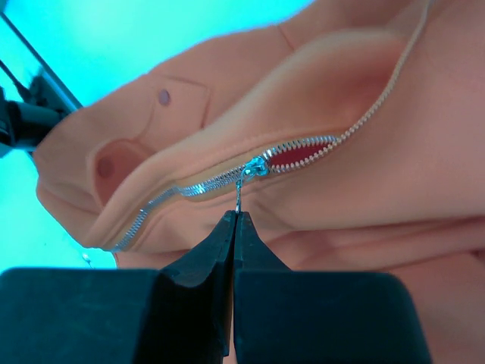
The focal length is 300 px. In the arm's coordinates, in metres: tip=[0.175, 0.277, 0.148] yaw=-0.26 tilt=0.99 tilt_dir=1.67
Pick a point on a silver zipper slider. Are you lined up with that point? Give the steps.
Silver zipper slider: pixel (255, 167)
Spot straight below the gripper: (281, 210)
Error right in the image ≈ -0.002 m
Error up in the image ≈ 0.026 m
Image right, in the arm's axes = (cos(yaw), sin(yaw)) = (cos(-0.26), sin(-0.26)) = (0.966, -0.257)
Image up, in the arm's axes = (-sin(yaw), cos(yaw)) = (0.257, 0.966)
Move = error right * image right + error up * image up = -0.002 * (0.966, -0.257) + 0.026 * (0.257, 0.966) = (0.005, 0.026) m
Target = tip + move = (0.175, 0.277) + (0.005, 0.026) = (0.180, 0.303) m
Distance to move = sqrt(0.005^2 + 0.026^2) = 0.026 m
Lined up (within 0.02 m)? 0.026 >= 0.02, so no
